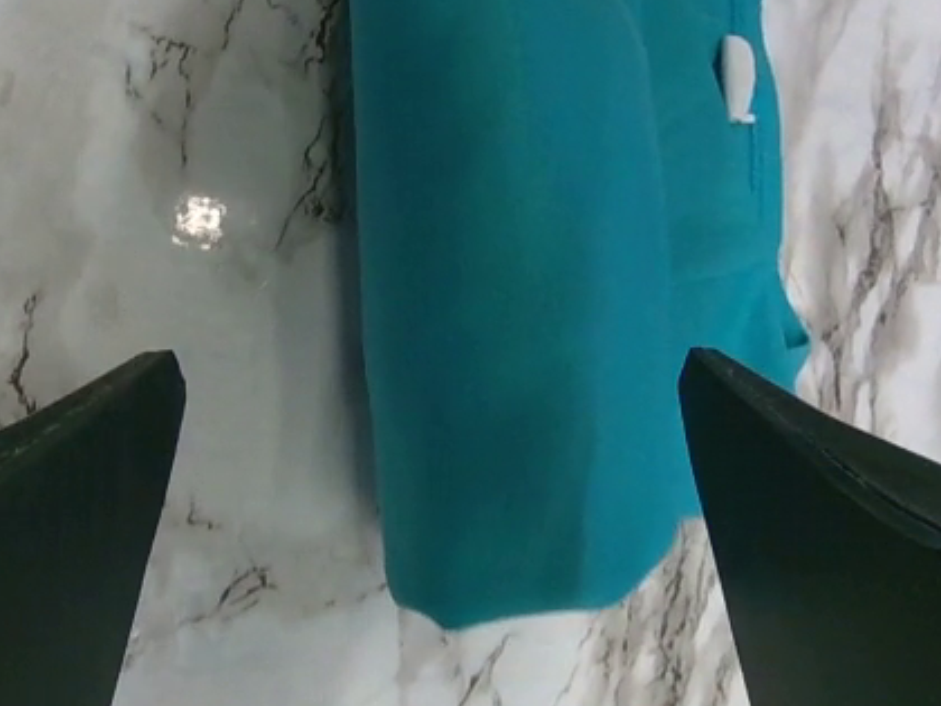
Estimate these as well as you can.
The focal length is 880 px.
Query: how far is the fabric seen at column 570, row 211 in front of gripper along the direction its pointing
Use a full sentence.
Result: The along-axis distance from the fingertips to the fabric seen at column 570, row 211 works out to 3.5 cm.
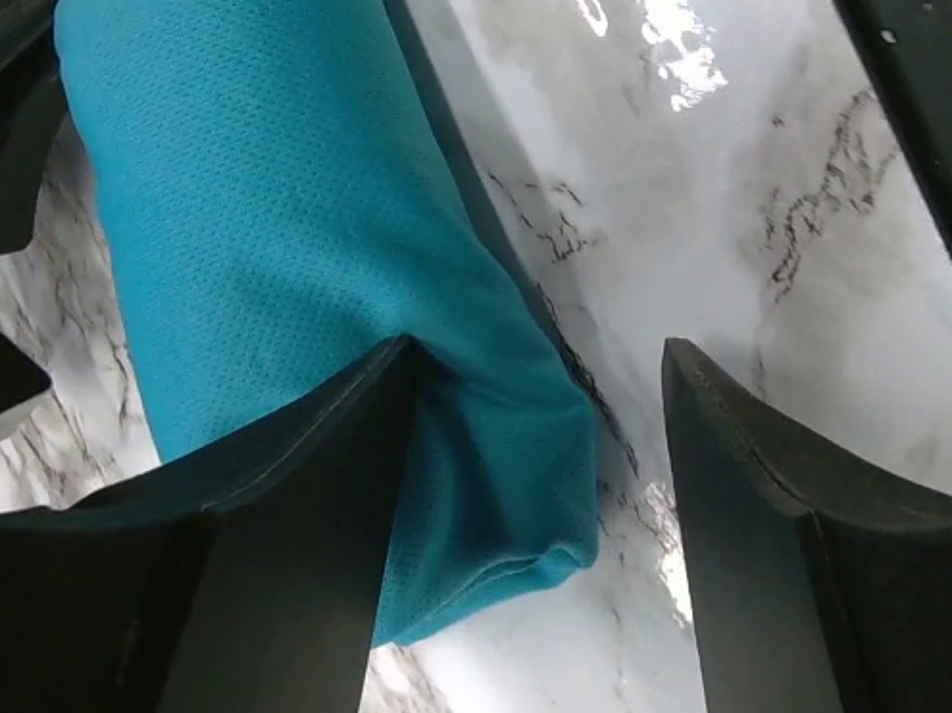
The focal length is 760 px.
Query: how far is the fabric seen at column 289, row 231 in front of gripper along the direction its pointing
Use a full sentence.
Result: The along-axis distance from the fingertips to the fabric seen at column 289, row 231 works out to 1.6 cm.
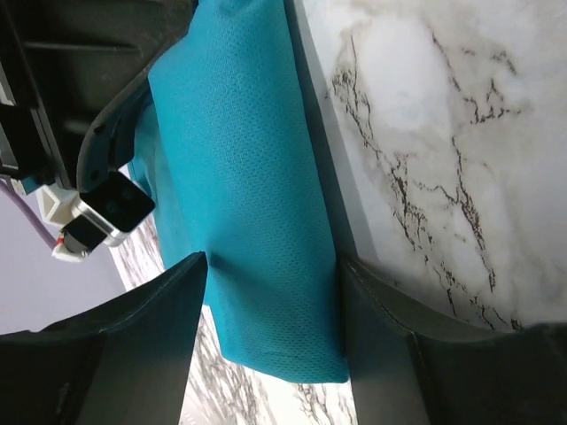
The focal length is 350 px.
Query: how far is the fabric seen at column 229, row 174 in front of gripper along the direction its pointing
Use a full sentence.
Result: The along-axis distance from the fingertips to the fabric seen at column 229, row 174 works out to 1.9 cm.
